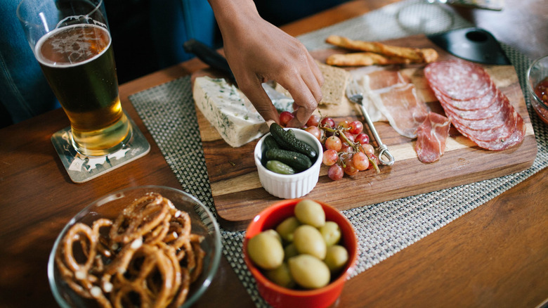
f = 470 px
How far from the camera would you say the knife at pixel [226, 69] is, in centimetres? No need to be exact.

72 cm

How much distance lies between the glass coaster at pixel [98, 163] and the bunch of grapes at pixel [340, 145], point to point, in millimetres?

315 mm

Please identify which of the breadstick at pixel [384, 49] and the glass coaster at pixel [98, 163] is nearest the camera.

the glass coaster

